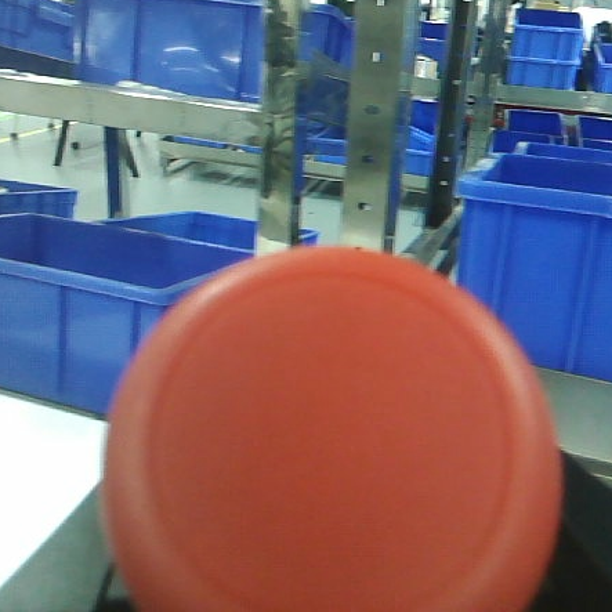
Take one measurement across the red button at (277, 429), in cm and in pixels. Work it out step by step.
Physical span ≈ 4.8 cm
Edge pixels: (108, 429), (553, 429)
Apparent span = 553 - 108 = 445 px
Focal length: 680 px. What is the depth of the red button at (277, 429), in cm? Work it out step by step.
Depth = focal length * physical span / apparent span = 680 * 4.8 / 445 = 7.3 cm
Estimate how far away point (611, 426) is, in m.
0.562
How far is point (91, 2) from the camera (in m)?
1.132
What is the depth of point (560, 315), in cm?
56.4
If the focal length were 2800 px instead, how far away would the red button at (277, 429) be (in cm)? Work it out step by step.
Depth = focal length * physical span / apparent span = 2800 * 4.8 / 445 = 30.2 cm
